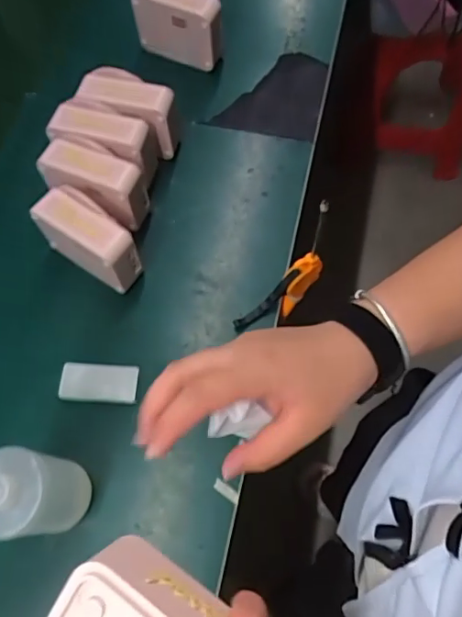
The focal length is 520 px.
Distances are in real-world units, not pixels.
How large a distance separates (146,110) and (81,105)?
8.3 centimetres

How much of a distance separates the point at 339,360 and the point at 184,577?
150 millimetres

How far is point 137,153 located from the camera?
2.142 ft

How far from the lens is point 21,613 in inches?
22.64

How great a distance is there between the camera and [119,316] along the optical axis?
2.228 ft

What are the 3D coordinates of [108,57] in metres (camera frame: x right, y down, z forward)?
(-0.253, -0.519, 1.081)

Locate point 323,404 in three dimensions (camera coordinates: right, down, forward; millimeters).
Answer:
(57, 59, 323)

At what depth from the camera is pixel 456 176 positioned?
1573 mm

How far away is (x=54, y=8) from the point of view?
1006mm

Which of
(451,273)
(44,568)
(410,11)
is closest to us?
(451,273)

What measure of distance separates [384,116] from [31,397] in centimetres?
130.8

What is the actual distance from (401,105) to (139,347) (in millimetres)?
1227

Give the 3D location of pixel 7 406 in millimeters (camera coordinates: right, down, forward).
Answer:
(-285, 124, 677)

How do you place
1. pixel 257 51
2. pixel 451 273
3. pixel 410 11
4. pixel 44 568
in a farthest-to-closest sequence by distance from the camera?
pixel 410 11 > pixel 257 51 > pixel 44 568 > pixel 451 273

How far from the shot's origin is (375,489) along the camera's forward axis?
1.153ft

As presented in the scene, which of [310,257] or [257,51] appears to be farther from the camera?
[257,51]

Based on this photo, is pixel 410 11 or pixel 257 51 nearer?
pixel 257 51

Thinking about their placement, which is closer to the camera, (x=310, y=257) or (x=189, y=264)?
(x=310, y=257)

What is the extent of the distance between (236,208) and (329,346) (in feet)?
1.399

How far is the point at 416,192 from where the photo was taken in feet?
5.273

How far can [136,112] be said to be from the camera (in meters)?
0.668

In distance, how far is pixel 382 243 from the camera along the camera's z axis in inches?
67.79

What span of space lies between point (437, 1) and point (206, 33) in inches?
20.78
